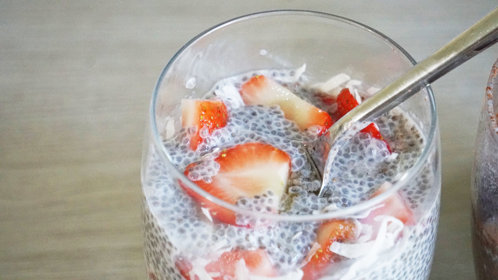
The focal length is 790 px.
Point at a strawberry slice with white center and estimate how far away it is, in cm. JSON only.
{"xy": [243, 177], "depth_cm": 19.6}
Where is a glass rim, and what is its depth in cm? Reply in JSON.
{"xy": [285, 216], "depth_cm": 17.1}
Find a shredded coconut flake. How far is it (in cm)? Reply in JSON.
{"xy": [351, 249], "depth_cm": 18.2}
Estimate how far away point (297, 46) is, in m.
0.258
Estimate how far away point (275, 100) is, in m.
0.239
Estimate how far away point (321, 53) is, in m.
0.258
